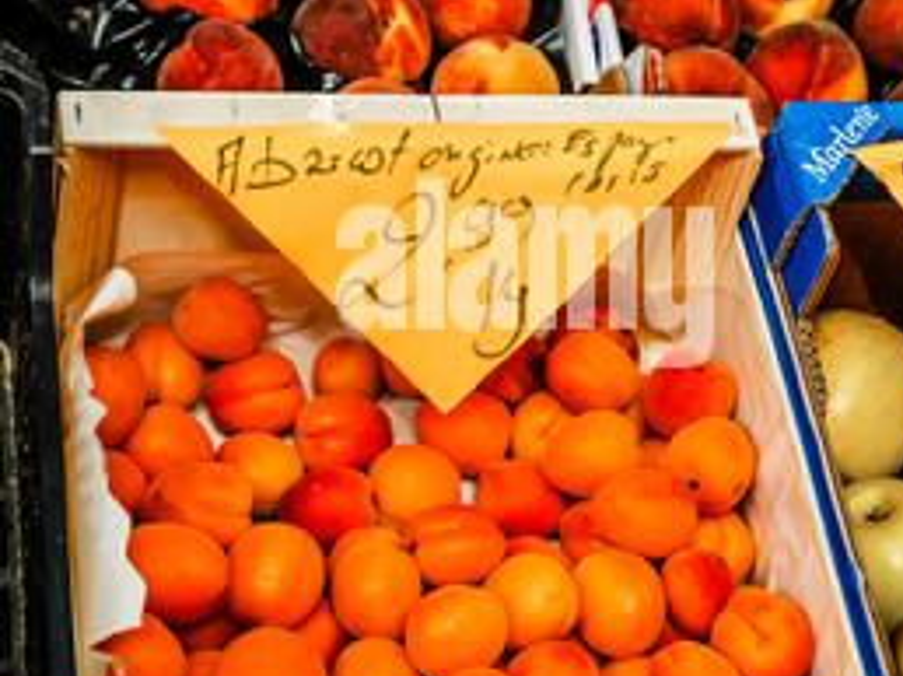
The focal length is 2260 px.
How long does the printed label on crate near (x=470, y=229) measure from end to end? 223 millimeters
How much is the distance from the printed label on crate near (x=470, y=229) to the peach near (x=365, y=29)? 209 millimeters
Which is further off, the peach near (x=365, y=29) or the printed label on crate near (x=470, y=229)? The peach
